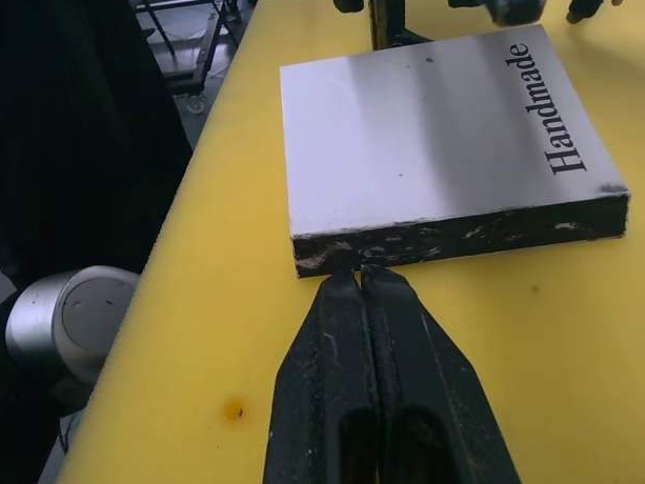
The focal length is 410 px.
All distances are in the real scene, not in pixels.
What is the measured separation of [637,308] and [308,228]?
0.08 m

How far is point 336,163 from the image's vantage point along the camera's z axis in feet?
0.37

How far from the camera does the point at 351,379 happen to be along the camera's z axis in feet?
0.20

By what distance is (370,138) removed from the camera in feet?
0.38

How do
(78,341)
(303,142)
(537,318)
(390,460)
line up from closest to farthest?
(390,460), (537,318), (303,142), (78,341)

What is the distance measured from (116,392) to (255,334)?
36 mm

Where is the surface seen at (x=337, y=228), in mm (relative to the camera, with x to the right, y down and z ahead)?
(4, -3, 102)

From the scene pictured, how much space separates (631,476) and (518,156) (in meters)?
0.07

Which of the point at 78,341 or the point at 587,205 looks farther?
the point at 78,341

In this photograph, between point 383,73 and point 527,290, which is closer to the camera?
point 527,290

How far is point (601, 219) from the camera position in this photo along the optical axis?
101 mm

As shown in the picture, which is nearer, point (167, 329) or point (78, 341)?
point (167, 329)

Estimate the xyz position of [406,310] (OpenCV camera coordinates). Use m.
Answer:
(0.015, 0.012, 0.074)

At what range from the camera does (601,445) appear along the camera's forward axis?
7.9cm

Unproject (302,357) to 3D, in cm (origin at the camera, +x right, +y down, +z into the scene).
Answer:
(-0.3, 1.9, 6.7)

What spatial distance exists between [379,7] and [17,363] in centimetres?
29.4

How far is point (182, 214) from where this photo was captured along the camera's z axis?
136mm

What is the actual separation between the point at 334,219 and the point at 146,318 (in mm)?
58

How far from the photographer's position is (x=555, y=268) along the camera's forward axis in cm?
10.3

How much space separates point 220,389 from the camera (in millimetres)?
96

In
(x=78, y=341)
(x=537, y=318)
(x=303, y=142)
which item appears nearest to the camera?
(x=537, y=318)

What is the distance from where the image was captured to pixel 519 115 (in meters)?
0.11

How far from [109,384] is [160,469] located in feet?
0.09
